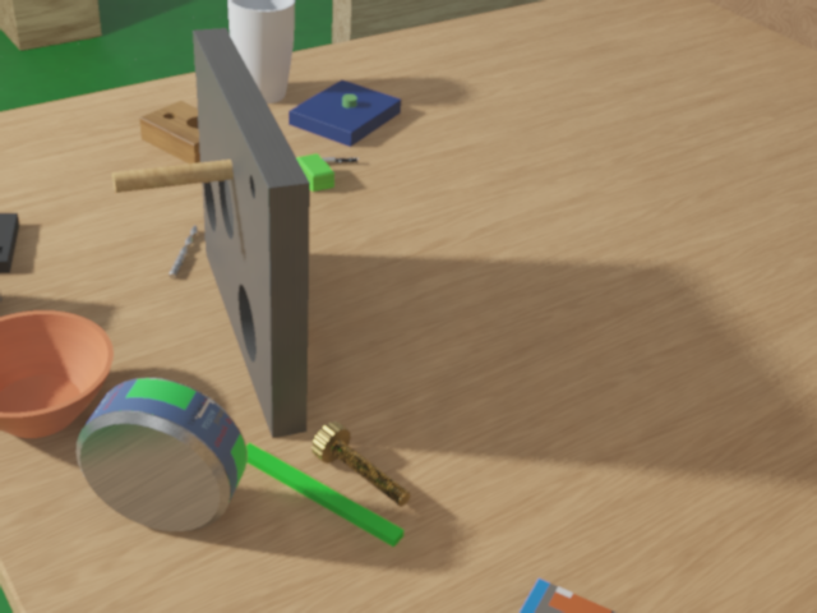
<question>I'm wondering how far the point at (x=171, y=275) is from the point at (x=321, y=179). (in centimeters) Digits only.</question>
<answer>16.6</answer>
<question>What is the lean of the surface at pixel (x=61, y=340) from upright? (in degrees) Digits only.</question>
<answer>30</answer>
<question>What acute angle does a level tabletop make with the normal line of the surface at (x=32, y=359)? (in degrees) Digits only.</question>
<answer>35</answer>
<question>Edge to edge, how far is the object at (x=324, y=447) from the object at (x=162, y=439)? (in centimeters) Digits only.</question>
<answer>5.2</answer>
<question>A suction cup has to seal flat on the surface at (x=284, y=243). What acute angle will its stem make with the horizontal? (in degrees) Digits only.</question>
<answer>0</answer>
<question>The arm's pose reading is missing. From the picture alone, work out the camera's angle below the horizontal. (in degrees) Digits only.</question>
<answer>37</answer>
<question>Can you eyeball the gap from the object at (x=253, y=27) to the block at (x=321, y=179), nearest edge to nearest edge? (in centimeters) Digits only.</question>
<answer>12.5</answer>
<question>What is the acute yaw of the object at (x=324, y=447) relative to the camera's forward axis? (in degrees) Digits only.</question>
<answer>49</answer>
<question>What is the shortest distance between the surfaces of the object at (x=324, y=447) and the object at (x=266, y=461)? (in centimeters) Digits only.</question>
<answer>1.0</answer>
